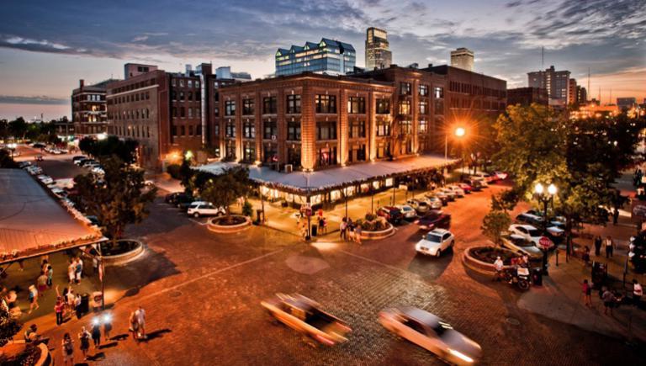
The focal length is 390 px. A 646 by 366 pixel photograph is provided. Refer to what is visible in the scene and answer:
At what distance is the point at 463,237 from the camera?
29.7 meters

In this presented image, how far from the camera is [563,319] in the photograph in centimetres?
1709

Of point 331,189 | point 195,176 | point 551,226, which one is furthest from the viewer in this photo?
point 195,176

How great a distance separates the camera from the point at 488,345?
1500 cm

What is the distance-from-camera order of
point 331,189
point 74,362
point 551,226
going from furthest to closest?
point 331,189 > point 551,226 > point 74,362

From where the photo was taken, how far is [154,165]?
68.2 meters

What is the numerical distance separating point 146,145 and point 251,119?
32069 mm

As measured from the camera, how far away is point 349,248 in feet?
88.8

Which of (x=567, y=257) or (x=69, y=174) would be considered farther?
(x=69, y=174)

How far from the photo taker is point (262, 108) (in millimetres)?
45875

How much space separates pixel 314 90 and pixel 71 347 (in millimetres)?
32250

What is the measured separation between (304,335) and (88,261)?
16.9 m

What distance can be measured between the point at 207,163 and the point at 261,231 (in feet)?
83.4

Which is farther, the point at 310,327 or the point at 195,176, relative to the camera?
the point at 195,176

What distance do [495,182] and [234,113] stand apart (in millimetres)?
37801

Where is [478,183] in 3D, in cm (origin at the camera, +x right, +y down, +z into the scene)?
(2004, 0, 5041)

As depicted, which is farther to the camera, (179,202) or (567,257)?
(179,202)

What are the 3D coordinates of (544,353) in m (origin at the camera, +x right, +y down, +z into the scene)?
(8.20, 6.32, 14.44)

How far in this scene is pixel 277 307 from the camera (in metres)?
16.7

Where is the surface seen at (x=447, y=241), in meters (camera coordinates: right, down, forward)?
(8.28, 3.91, 25.89)

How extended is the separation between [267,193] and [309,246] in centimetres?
1644

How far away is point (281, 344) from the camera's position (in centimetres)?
1511

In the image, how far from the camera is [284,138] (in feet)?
141
